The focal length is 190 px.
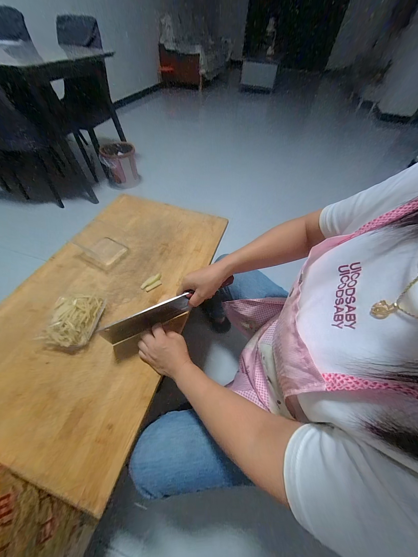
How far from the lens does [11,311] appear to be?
18.04 inches

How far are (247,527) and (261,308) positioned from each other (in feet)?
2.678

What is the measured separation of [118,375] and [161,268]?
0.288m

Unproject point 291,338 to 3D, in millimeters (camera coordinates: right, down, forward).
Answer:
(98, 71, 225)

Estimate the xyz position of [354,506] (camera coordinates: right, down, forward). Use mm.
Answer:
(107, 168, 140)

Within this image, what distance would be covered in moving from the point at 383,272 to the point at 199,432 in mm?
392

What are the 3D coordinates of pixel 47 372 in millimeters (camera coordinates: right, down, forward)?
(-339, 196, 398)

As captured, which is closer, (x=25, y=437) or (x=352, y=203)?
(x=352, y=203)

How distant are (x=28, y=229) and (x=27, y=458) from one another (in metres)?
1.673

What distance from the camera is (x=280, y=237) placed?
0.375 metres

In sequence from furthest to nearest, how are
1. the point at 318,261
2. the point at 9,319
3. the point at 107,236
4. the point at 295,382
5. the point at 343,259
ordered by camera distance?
the point at 107,236 → the point at 9,319 → the point at 318,261 → the point at 343,259 → the point at 295,382

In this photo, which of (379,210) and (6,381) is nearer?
(379,210)

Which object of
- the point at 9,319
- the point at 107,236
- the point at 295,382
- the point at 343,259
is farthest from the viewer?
the point at 107,236

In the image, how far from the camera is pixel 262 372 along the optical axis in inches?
16.94

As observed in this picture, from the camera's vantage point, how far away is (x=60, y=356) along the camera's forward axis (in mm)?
415

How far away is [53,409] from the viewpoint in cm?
36.4

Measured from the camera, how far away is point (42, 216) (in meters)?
1.444

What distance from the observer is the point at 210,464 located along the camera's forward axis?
1.092 feet

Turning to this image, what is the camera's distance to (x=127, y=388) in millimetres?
389

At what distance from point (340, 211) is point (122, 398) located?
516mm

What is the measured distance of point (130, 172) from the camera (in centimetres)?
164.3

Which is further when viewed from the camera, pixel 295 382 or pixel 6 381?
pixel 6 381

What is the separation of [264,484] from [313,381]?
13.6cm
